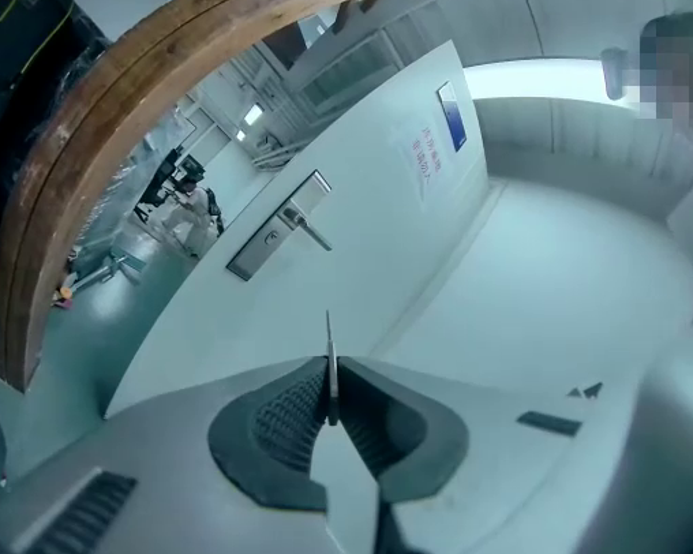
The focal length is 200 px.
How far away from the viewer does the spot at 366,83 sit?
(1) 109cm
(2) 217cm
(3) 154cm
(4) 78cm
(3) 154cm
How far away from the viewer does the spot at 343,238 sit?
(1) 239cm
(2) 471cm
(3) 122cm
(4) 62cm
(4) 62cm
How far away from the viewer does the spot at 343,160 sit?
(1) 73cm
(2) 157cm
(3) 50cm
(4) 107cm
(3) 50cm
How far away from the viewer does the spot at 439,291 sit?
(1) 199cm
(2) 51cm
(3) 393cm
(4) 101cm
(4) 101cm
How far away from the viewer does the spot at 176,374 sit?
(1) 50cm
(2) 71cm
(1) 50cm
